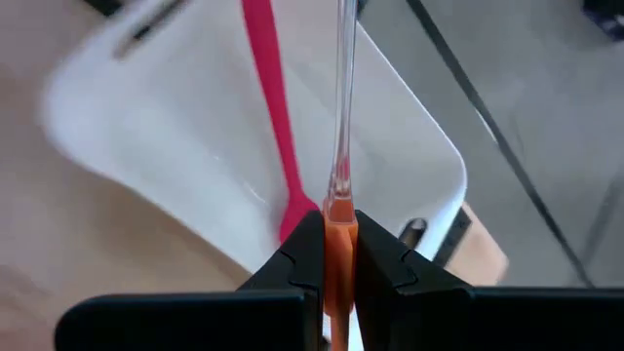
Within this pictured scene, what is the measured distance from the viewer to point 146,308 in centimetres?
3.3

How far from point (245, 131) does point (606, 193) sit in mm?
2932

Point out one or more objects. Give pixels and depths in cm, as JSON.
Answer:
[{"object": "white tub", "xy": [409, 170], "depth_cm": 23.2}]

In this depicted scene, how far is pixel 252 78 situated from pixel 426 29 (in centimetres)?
149.2

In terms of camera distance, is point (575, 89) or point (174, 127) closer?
point (174, 127)

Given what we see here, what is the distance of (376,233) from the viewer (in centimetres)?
8.7

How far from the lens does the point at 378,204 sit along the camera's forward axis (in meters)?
0.25

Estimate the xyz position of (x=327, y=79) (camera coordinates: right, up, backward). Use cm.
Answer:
(1.0, 6.1, -20.7)

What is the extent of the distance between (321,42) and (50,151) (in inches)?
6.42

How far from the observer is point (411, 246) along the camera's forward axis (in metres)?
0.21

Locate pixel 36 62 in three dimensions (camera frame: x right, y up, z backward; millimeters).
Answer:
(-149, 60, -170)

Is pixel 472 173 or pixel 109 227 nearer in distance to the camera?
pixel 109 227

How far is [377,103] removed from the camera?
0.666 feet

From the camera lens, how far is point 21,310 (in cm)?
16.8

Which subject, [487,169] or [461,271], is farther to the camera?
[487,169]

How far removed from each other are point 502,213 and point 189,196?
6.207 feet

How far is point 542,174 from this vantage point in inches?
73.96

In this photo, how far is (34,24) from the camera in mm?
169
